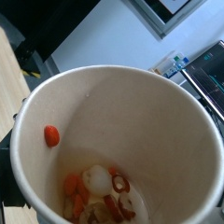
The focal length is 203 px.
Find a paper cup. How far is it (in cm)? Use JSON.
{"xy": [152, 116], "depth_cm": 10.3}
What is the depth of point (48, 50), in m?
1.642
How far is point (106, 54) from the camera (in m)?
1.592
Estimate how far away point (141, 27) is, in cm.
142.4
